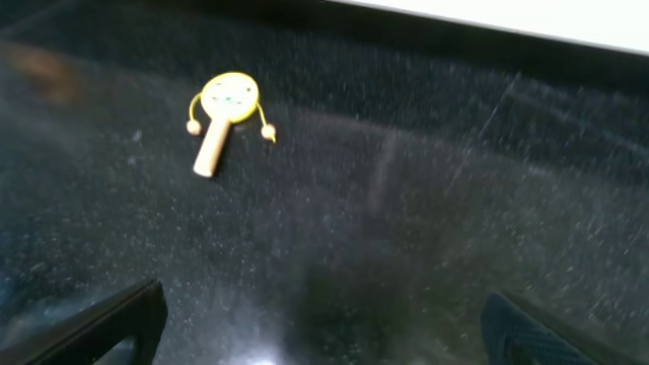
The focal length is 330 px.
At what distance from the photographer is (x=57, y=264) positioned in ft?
0.827

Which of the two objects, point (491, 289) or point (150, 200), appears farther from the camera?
point (150, 200)

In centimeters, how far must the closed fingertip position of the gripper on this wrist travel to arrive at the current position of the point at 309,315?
14.5

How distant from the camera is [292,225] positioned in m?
0.255

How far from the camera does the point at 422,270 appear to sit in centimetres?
23.9

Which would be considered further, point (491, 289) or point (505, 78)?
point (505, 78)

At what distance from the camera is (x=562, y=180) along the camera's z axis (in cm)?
25.9

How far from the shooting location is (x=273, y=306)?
23.4 centimetres

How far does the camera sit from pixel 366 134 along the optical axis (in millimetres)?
282

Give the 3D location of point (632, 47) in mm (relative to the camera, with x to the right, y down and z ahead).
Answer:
(190, -85, 203)

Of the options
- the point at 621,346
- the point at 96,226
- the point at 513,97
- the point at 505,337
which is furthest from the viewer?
the point at 513,97

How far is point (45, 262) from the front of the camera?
25.3 centimetres

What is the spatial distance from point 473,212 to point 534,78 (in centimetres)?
14.5

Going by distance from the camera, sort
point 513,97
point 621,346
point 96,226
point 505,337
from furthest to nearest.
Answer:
point 513,97, point 96,226, point 621,346, point 505,337

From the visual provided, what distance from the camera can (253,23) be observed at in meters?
0.340

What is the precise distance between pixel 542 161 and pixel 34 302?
40.3cm

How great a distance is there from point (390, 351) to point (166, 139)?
24.6 centimetres

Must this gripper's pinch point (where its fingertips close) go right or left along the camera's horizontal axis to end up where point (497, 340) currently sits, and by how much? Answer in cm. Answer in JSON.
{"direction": "right", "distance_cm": 4.6}

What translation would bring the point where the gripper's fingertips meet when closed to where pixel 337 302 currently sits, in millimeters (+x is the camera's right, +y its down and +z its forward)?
(10, 52, 134)

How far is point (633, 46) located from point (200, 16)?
36.2 centimetres

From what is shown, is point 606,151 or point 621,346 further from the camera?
point 606,151

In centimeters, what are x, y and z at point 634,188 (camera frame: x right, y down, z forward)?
(24.0, 0.2, 25.5)

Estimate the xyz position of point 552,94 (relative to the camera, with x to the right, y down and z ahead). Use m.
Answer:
(0.201, -0.080, 0.288)

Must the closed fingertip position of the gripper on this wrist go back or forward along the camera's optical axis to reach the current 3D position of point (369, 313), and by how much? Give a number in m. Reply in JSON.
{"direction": "forward", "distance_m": 0.130}

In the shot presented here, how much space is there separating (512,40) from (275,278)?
30.5 centimetres

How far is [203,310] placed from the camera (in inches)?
9.24

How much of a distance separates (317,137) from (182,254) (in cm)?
14.2
